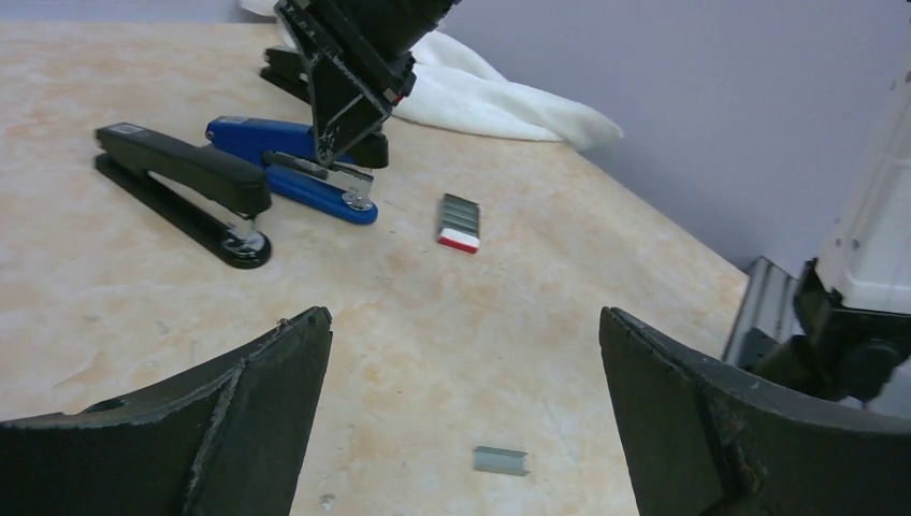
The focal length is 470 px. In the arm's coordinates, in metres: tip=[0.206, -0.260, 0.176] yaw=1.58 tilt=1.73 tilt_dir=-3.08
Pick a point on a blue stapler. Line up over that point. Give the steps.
Blue stapler: at (270, 142)
Spot straight below the gripper: (362, 513)
Error right in the image: about -0.128 m
Error up in the image: about 0.246 m
Image right, in the arm's axes = (cos(yaw), sin(yaw)) = (cos(1.58), sin(1.58)) = (-0.009, 1.000)
Image up, in the arm's axes = (-sin(yaw), cos(yaw)) = (-1.000, -0.009)
Move = error right * image right + error up * image up = -0.128 * (-0.009, 1.000) + 0.246 * (-1.000, -0.009) = (-0.245, -0.130) m
New position = tip + move = (0.206, -0.260) + (-0.245, -0.130) = (-0.039, -0.390) m
Length of the move = sqrt((-0.245)^2 + (-0.130)^2) = 0.277 m
Lined up to begin with (within 0.02 m)? 0.277 >= 0.02, so no
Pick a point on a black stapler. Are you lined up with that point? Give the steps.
Black stapler: at (143, 151)
Spot straight below the gripper: (362, 513)
Error right in the image: about -0.199 m
Error up in the image: about 0.195 m
Image right, in the arm's axes = (cos(yaw), sin(yaw)) = (cos(1.58), sin(1.58)) = (-0.009, 1.000)
Image up, in the arm's axes = (-sin(yaw), cos(yaw)) = (-1.000, -0.009)
Move = error right * image right + error up * image up = -0.199 * (-0.009, 1.000) + 0.195 * (-1.000, -0.009) = (-0.193, -0.201) m
New position = tip + move = (0.206, -0.260) + (-0.193, -0.201) = (0.013, -0.461) m
Length of the move = sqrt((-0.193)^2 + (-0.201)^2) = 0.279 m
Lined up (within 0.02 m)? 0.279 >= 0.02, so no
